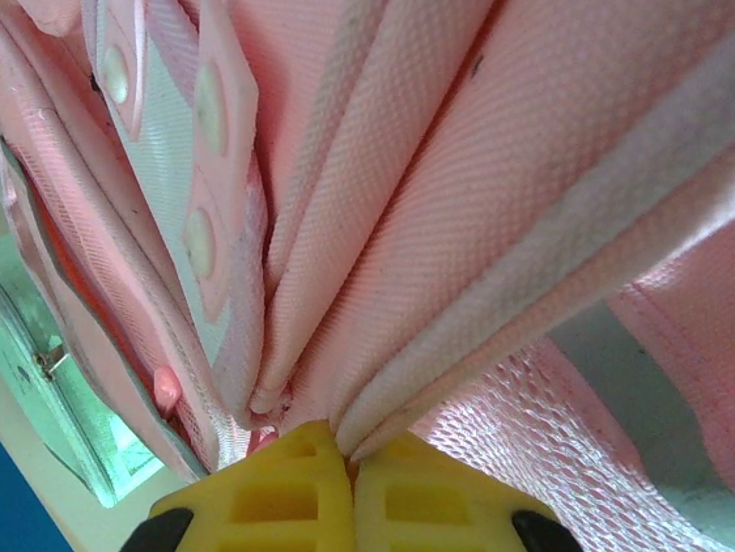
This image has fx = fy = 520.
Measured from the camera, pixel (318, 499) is 6.8 cm away.
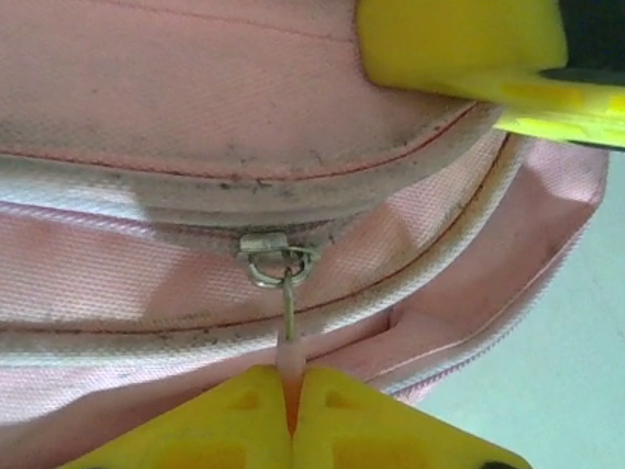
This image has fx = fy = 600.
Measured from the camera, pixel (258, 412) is 8.0 cm away.
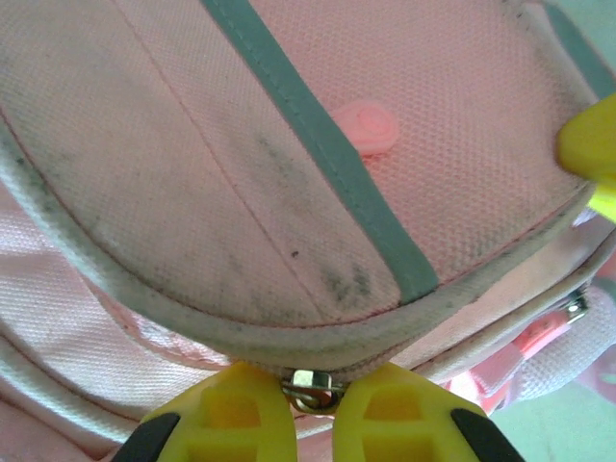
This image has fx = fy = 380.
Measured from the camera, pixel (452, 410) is 6.3 cm away.
